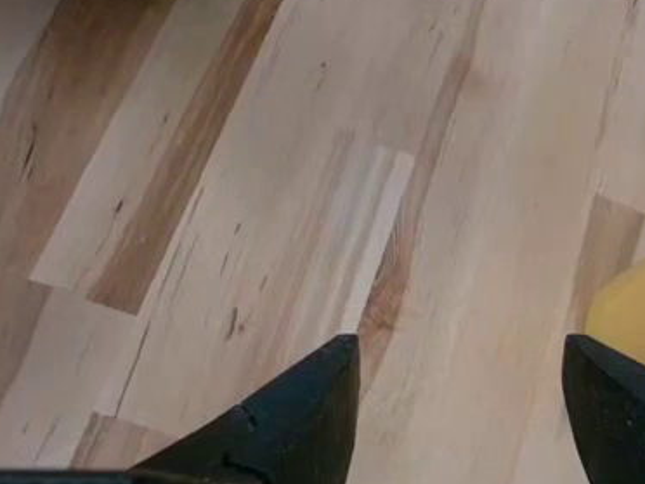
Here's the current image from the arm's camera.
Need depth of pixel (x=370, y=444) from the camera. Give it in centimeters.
23.6 cm.
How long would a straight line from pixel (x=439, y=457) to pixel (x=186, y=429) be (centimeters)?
10.6 cm.
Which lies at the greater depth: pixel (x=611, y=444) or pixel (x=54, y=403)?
Pixel (x=54, y=403).
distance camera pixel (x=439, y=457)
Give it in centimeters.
23.6 cm.
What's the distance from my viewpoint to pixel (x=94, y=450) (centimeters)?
23.0 cm.
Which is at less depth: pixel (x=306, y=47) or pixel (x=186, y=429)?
Pixel (x=186, y=429).
